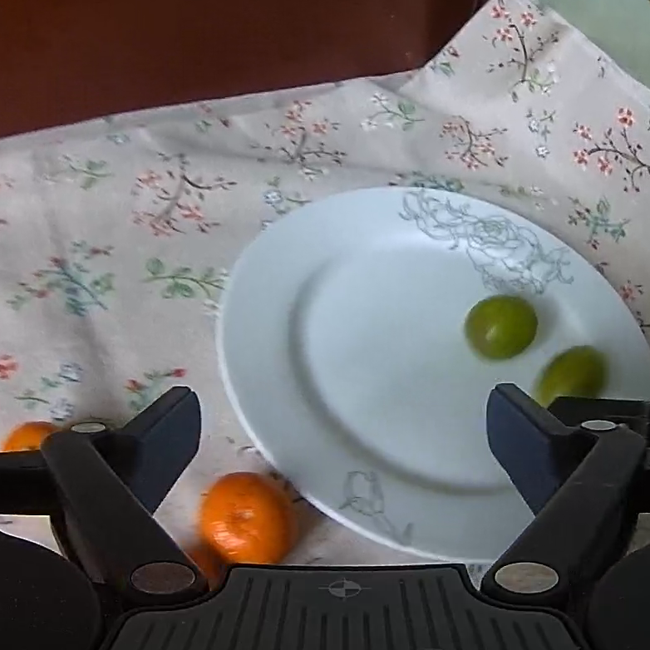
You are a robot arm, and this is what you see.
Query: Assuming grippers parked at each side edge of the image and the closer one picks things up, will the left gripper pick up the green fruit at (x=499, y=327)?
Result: no
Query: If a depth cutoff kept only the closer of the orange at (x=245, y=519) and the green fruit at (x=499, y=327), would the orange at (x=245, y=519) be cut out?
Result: no
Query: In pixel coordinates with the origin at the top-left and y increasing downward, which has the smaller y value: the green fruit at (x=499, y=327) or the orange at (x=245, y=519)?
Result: the green fruit
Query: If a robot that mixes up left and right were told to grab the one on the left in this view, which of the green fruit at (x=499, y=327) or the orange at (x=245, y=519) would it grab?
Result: the green fruit
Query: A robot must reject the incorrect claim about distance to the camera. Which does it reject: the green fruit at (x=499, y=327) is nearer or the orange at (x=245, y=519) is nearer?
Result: the green fruit is nearer
